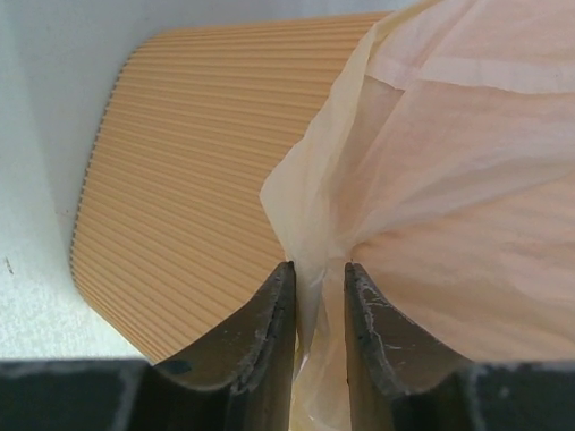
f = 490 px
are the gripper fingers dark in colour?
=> yes, the gripper fingers are black.
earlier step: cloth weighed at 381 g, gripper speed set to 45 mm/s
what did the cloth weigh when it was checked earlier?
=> 381 g
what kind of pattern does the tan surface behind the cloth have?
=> it has lots of narrow parallel ridges running across it.
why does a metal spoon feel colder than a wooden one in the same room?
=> metal conducts heat away from your hand faster than wood does.
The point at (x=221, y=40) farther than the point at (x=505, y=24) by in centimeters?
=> Around 9.1 cm.
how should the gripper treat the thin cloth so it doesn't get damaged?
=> grip lightly and pull slowly
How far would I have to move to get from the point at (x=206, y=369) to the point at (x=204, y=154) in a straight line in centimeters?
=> Around 15.9 cm.
